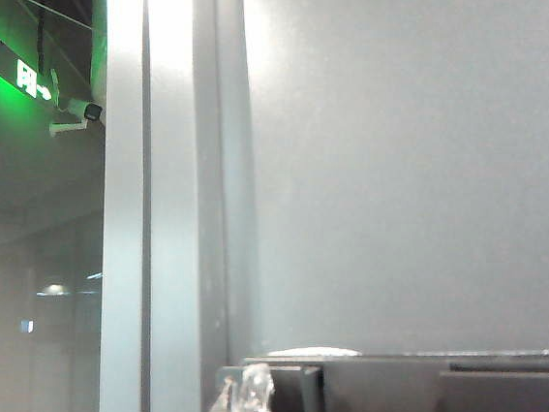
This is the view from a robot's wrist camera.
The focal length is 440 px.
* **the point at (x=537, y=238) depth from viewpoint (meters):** 0.097
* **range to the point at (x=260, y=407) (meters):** 0.084
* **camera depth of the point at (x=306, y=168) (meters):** 0.132
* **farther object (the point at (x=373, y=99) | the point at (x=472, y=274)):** point at (x=373, y=99)
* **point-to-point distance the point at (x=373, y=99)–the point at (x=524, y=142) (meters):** 0.040
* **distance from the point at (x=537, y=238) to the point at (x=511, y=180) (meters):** 0.014
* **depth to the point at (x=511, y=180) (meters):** 0.101
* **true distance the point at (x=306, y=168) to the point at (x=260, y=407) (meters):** 0.070
